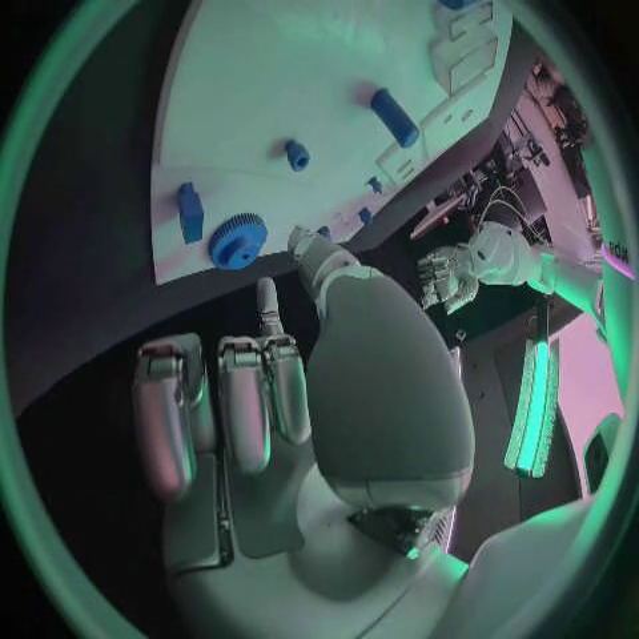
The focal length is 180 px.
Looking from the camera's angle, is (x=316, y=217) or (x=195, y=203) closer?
(x=195, y=203)

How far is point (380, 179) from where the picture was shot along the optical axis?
228 millimetres

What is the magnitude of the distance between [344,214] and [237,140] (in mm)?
232

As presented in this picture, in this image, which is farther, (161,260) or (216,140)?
(161,260)

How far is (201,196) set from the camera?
10.1cm

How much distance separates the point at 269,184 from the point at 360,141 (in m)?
0.09

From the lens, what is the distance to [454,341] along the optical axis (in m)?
2.11

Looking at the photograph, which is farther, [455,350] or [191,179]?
[455,350]

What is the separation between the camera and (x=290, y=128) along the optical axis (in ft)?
0.28

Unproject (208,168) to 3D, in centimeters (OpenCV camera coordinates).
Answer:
(-6.0, -6.8, 7.8)

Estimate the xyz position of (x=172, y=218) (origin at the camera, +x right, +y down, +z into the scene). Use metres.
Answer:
(-0.103, -0.058, 0.099)

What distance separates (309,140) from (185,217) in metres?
0.09

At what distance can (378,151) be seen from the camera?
0.16 meters

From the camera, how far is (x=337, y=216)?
0.878 ft

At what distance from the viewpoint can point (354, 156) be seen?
150mm

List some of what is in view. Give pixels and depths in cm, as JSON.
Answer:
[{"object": "wheel", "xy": [237, 242], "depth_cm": 14.8}]

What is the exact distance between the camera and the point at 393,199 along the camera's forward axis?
33.8cm

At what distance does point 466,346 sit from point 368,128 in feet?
9.53
